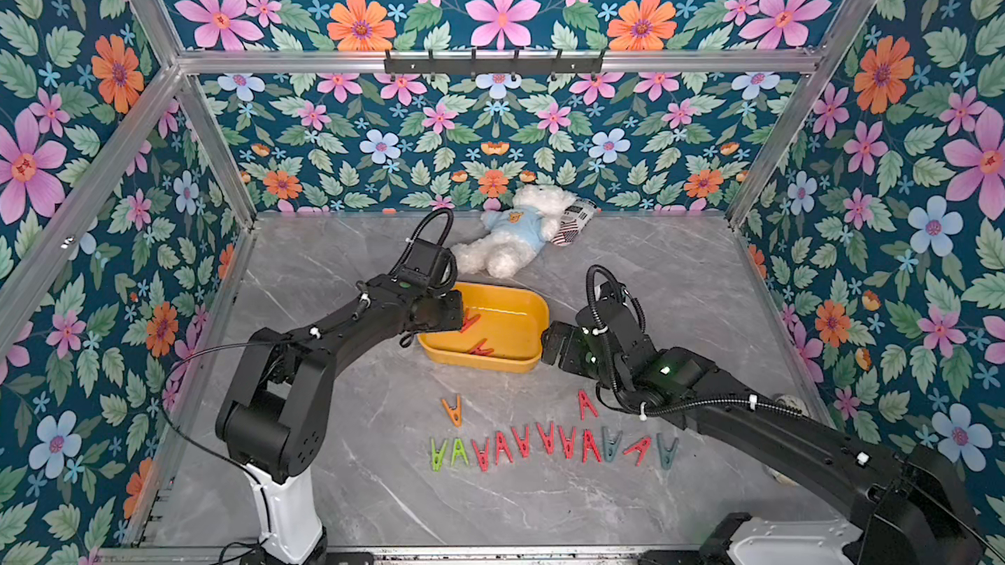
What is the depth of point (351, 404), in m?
0.945
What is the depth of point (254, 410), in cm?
50.3
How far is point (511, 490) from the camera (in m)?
0.837
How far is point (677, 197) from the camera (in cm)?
122.8
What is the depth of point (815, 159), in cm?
100.1
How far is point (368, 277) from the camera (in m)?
1.112
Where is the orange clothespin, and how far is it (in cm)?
(454, 410), 90.9 cm
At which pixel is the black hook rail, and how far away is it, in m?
(432, 66), 0.941 m
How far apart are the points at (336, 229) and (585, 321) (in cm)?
76.5
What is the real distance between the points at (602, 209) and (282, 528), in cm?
96.2
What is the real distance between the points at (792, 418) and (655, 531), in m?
0.401
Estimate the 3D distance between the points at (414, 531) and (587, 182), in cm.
81.1
